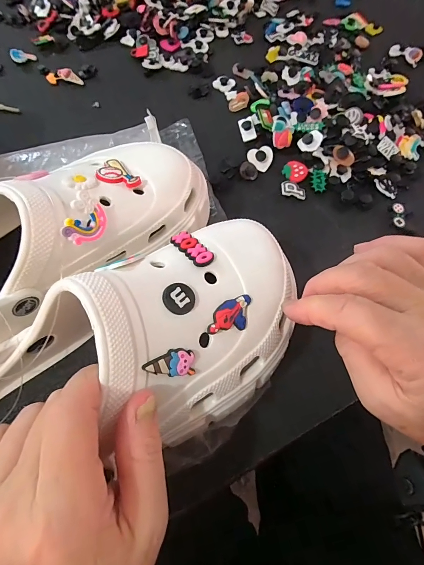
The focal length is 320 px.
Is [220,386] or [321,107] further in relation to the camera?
[321,107]

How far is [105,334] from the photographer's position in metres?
0.147

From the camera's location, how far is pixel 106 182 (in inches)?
8.38

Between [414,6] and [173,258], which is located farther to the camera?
[414,6]

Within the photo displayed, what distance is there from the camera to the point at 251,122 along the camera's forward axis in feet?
1.201

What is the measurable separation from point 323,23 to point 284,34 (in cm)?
7.3

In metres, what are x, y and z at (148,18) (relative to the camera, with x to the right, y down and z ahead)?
(-0.089, -0.368, 0.445)

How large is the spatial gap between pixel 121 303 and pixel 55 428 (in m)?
0.059

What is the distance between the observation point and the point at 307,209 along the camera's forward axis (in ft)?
1.061

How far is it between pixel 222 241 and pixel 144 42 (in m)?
0.393

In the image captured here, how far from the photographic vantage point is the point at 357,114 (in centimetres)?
35.7

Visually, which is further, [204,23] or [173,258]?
[204,23]

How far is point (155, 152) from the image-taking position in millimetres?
243

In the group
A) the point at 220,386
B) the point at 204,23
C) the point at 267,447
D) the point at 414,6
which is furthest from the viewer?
the point at 414,6

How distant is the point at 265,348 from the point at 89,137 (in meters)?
0.296

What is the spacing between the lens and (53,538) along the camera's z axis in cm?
10.8

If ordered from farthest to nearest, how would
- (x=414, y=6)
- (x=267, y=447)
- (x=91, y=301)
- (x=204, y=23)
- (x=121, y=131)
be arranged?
(x=414, y=6) > (x=204, y=23) > (x=121, y=131) > (x=267, y=447) > (x=91, y=301)

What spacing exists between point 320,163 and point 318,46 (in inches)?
8.87

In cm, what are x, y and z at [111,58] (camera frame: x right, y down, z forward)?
(-13.4, -29.9, 42.6)

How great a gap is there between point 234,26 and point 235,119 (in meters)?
0.198

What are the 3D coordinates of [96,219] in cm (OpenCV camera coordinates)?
(-7.1, -3.9, 19.6)

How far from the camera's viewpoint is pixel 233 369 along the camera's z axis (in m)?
0.187

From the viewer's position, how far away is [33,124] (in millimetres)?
373
